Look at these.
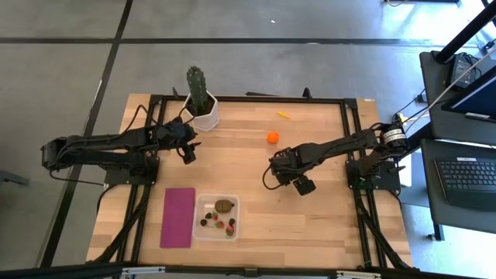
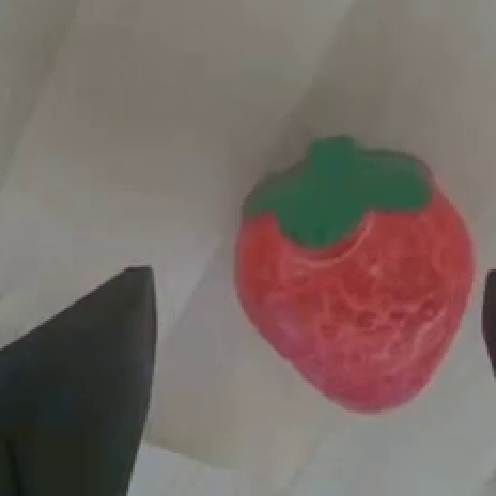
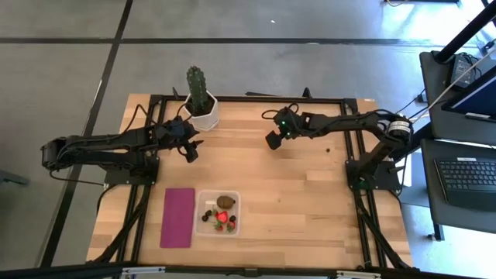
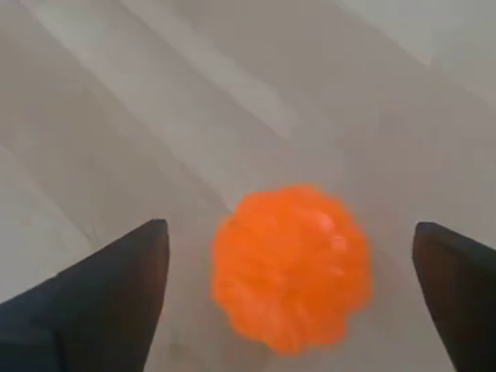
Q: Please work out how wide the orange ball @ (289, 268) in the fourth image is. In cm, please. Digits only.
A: 5.1
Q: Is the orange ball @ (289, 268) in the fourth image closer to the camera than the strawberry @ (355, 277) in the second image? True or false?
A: False
